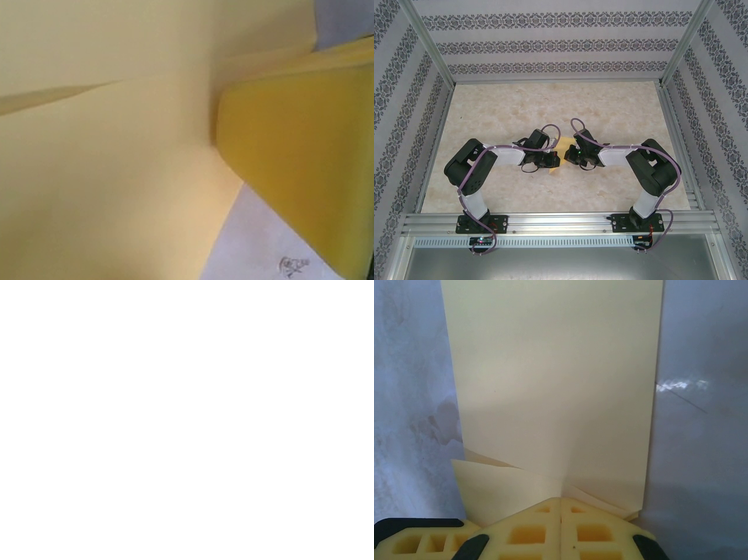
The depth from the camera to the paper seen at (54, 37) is 7.5 centimetres.
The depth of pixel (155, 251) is 9.1 centimetres.
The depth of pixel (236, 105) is 9.2 centimetres.
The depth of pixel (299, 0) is 11.2 centimetres.
